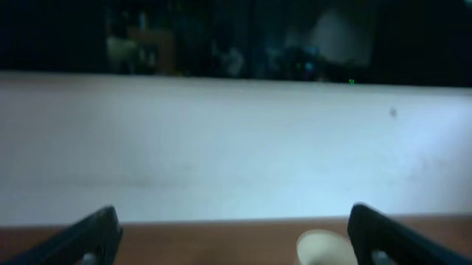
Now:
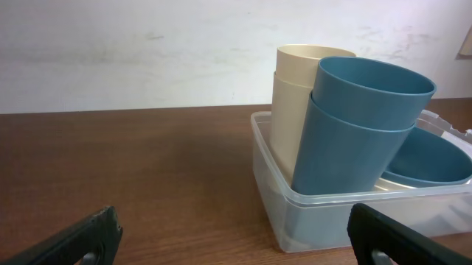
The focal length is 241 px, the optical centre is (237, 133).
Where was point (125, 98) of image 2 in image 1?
[158, 212]
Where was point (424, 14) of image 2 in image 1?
[437, 144]
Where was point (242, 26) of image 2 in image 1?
[266, 157]
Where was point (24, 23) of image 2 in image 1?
[88, 158]
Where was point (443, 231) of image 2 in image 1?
out of view
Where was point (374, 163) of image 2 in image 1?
out of view
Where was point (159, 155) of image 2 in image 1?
out of view
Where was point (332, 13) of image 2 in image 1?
[349, 146]
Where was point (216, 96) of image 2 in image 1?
[240, 211]
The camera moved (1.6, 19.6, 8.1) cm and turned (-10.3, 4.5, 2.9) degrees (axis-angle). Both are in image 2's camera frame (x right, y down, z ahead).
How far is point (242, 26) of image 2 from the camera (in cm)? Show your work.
Match in image 1: (266, 157)
Lens distortion: small
Corrected for the turn = (266, 157) rotated by (10.3, -4.5, -2.9) degrees = (247, 113)
Parallax in y = 113 - 26 = 87 px
Pixels from centre = 113 - 133 = -20 px
Depth = (focal length * move down - pixels from centre * move ahead) / parallax = (241 * 19.6 - (-20) * 8.1) / 87 = (4723.6 - (-162)) / 87 = 4885.6 / 87 = 56.2 cm
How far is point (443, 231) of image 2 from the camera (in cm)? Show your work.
Match in image 1: out of view, so can't triangulate
Depth by eye ~ 30.6 cm
